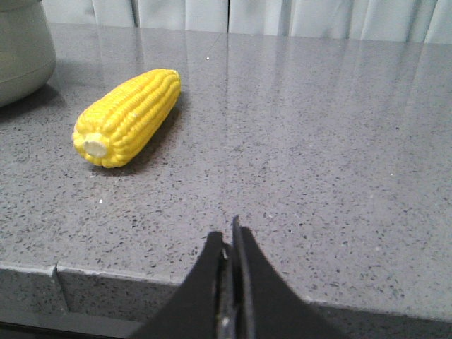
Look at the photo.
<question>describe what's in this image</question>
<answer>A yellow toy-like ear of corn lies on a speckled grey counter near a rounded grey object at the left edge, with dark gripper tips at the bottom.</answer>
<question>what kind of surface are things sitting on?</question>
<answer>A speckled grey countertop that looks like granite.</answer>
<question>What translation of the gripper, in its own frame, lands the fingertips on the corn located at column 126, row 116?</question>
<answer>7.7 cm left, 1.1 cm up, 15.7 cm forward.</answer>
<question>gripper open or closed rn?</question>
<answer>looks closed, or nearly so</answer>
